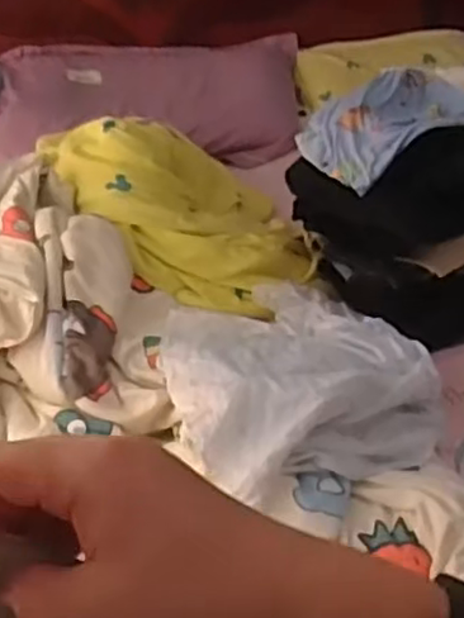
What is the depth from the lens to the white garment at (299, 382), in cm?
109.3
